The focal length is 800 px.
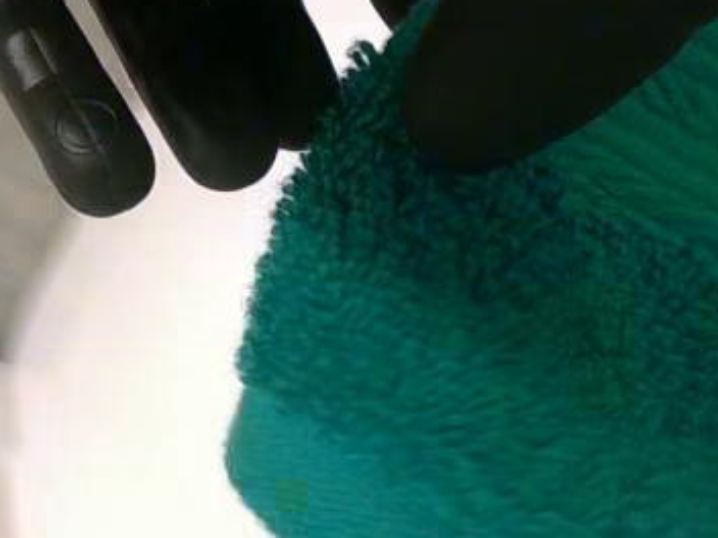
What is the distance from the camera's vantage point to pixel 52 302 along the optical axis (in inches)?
24.70

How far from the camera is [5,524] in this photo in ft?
1.656

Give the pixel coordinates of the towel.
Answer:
(635, 390)

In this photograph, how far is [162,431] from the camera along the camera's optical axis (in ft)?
1.251

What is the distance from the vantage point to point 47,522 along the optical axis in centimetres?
44.5

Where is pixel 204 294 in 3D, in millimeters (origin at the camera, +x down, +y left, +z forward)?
(12, 78, 404)

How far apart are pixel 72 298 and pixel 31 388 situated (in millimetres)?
71

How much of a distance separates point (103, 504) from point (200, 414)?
0.087 m

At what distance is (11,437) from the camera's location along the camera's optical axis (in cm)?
57.1

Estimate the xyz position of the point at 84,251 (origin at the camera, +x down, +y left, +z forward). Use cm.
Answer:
(-1.3, 21.2, 60.9)

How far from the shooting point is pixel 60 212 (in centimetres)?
67.2

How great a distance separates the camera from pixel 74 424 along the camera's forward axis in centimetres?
47.6

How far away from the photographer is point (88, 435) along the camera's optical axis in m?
0.452
